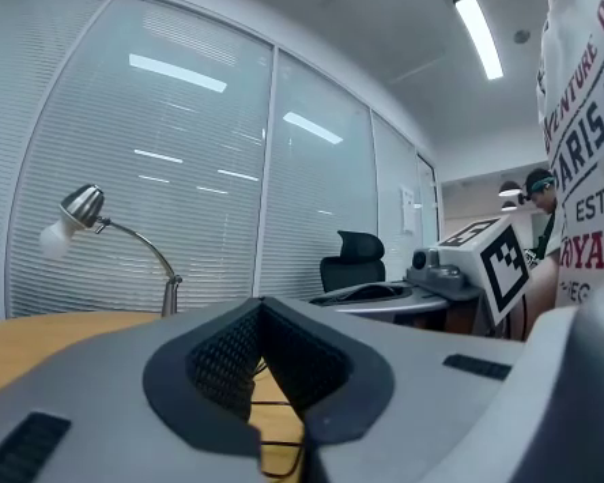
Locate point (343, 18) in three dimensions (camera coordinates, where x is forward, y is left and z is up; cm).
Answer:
(145.1, -60.1, 234.6)

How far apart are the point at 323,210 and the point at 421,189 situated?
1905mm

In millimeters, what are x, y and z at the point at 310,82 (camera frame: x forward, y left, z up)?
(1220, -111, 1137)

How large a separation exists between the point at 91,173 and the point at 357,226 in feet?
5.114

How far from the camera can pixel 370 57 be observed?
189.2 centimetres

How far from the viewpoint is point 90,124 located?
17.59 inches

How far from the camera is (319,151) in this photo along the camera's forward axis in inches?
49.22

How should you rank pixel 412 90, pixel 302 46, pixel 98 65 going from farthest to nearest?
pixel 412 90 → pixel 302 46 → pixel 98 65

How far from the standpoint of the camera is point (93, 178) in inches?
19.51

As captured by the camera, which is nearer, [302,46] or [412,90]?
[302,46]

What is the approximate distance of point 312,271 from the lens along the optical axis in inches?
47.82

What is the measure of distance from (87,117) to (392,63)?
321.6cm

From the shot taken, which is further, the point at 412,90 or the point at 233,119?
the point at 412,90

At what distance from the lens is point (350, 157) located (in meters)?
1.472

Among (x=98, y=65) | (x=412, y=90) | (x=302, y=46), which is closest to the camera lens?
(x=98, y=65)

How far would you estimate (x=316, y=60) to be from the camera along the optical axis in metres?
1.284

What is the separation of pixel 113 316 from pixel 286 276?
2.615ft

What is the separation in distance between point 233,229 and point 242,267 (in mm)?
186

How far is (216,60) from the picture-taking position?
76.8cm

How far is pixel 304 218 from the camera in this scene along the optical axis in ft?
3.830

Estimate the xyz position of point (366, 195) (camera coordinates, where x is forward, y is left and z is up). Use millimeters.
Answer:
(1598, -518, 352)

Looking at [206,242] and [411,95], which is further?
[411,95]

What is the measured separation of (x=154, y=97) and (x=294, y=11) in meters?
1.659
